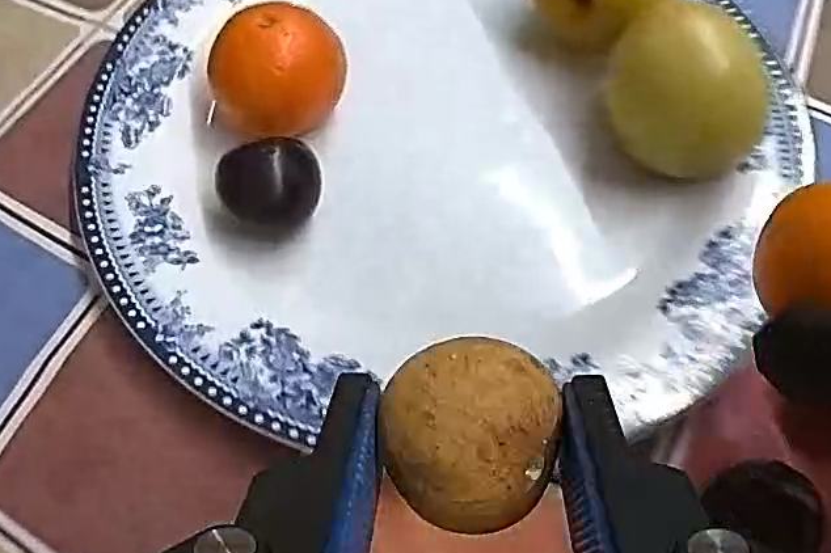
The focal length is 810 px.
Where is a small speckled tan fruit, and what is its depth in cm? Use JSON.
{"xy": [467, 418], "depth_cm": 10.7}
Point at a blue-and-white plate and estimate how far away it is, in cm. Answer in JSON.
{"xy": [481, 199], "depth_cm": 22.3}
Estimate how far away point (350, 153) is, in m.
0.23
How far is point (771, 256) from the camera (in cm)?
13.9
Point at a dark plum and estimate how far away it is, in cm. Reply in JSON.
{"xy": [270, 176], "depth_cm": 20.0}
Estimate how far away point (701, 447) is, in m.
0.19
